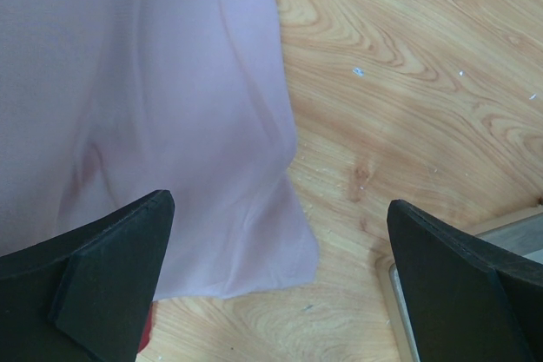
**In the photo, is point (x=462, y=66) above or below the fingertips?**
In the photo, point (x=462, y=66) is above the fingertips.

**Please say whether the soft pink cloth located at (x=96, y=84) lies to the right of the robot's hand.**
No.

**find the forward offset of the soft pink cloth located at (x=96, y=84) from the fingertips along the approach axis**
Close to 4.9 centimetres.

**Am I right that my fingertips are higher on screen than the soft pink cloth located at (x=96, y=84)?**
No.

